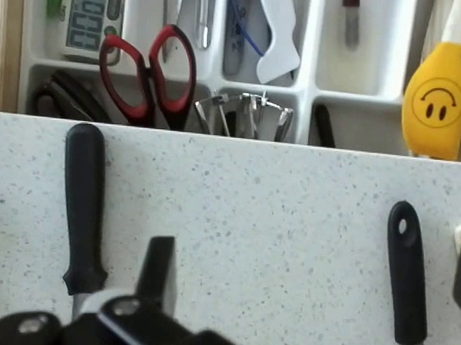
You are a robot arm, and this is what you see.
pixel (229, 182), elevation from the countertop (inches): 0.0
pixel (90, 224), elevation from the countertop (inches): 0.7
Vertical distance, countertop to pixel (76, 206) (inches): 0.8
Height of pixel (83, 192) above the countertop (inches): 0.8
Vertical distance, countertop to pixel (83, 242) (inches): 0.7
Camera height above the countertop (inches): 16.5
